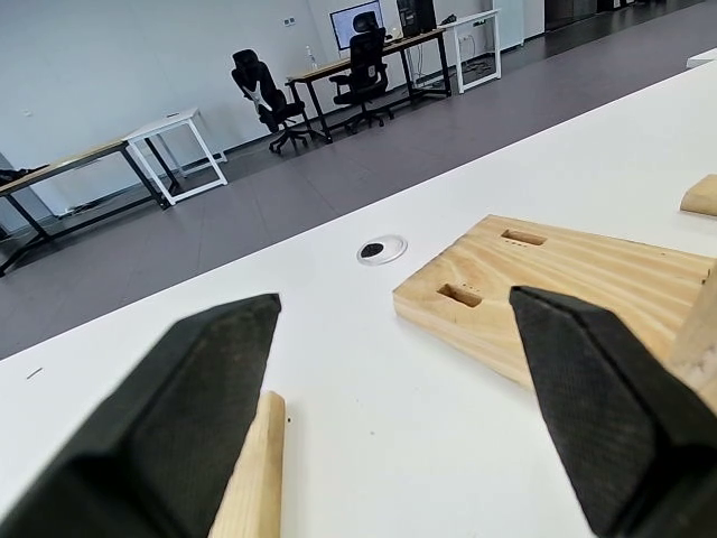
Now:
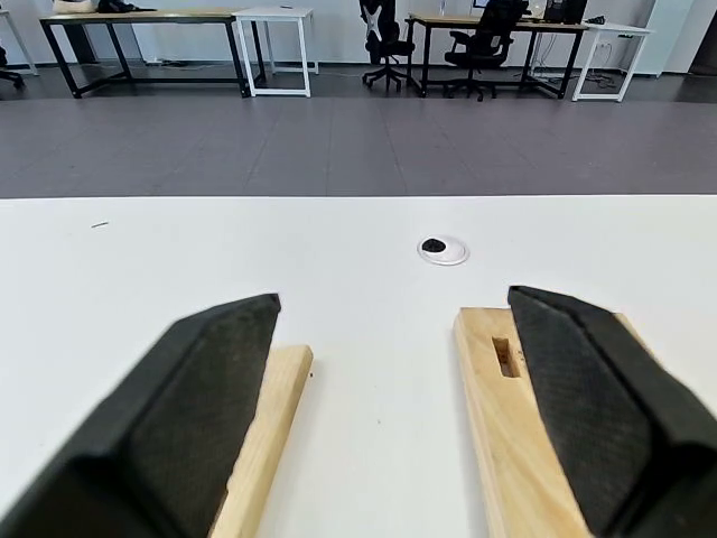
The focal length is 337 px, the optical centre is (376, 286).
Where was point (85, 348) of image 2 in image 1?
hidden
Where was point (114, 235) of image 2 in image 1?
[50, 377]
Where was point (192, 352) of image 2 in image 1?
on the gripper
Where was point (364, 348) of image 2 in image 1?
[336, 370]
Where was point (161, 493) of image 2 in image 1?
on the gripper
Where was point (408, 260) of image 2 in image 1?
[353, 272]
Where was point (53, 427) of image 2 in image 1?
out of view
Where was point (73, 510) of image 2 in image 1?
on the gripper
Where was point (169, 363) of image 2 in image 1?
on the gripper
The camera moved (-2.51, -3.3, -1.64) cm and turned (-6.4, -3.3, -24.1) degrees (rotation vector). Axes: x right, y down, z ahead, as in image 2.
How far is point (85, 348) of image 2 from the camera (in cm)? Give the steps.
Match in image 1: hidden, so can't triangulate
Depth by eye ≈ 29.8 cm
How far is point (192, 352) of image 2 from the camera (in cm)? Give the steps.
Match in image 1: it moves with the camera, so can't triangulate
Depth by eye ≈ 6.1 cm
